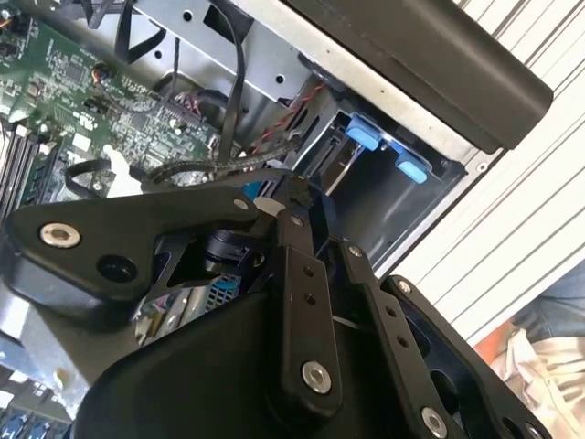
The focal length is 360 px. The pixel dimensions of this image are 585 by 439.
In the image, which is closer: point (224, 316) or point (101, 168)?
point (224, 316)

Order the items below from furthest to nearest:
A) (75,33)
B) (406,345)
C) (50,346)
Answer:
(75,33)
(406,345)
(50,346)

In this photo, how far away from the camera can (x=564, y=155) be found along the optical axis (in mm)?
343

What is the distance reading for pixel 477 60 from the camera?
0.147m

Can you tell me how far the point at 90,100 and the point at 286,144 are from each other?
0.194m

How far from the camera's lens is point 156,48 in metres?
0.289

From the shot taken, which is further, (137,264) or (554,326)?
(554,326)

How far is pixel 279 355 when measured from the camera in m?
0.066

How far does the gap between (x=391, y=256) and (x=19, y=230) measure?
170 mm

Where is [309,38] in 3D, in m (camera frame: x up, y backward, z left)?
(0.071, -0.142, -0.007)

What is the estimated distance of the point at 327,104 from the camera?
20.0 centimetres

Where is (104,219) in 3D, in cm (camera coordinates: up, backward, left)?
(0.0, -7.7, 4.0)

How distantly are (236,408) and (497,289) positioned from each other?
0.445 metres

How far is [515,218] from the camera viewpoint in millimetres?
376

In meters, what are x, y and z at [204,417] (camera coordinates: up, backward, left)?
(-0.031, -0.056, 0.014)

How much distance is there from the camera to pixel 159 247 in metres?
0.086

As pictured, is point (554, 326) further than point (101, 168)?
Yes

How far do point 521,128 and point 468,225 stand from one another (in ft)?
0.800

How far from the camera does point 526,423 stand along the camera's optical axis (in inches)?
3.21

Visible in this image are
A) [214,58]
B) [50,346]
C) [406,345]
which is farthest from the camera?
[214,58]

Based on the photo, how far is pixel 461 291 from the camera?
423mm

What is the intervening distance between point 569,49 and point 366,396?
14.19 inches

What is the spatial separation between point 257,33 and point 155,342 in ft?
0.619
